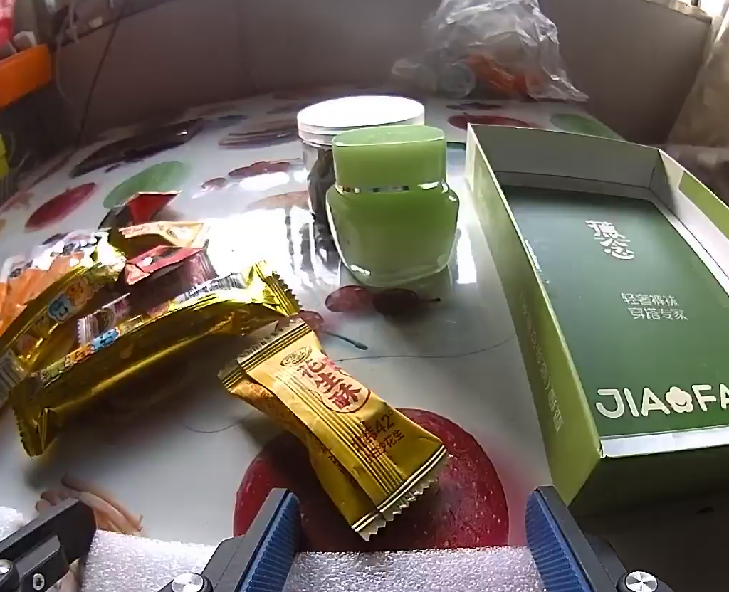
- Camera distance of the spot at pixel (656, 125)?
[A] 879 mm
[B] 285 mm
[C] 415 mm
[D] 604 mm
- [D] 604 mm
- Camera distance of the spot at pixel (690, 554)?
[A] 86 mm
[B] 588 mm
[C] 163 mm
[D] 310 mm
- [A] 86 mm
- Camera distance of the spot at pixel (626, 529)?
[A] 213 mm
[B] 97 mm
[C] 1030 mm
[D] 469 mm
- [B] 97 mm
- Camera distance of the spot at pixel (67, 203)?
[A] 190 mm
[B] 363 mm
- [B] 363 mm
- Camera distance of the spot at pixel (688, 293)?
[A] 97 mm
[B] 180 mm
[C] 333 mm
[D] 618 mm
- [B] 180 mm
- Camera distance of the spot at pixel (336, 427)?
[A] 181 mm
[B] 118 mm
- [B] 118 mm
